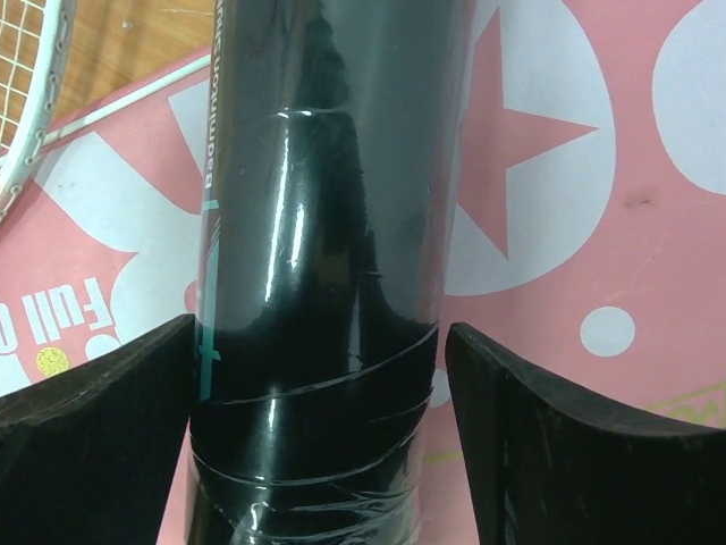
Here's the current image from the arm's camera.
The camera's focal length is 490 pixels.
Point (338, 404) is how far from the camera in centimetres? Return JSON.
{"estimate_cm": 10.8}
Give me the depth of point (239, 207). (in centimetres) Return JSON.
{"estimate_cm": 10.6}
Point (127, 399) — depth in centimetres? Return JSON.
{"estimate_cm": 9.6}
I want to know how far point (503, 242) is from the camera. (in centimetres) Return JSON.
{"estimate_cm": 16.4}
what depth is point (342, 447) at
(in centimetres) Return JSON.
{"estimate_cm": 10.9}
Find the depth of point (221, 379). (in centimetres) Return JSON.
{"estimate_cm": 11.0}
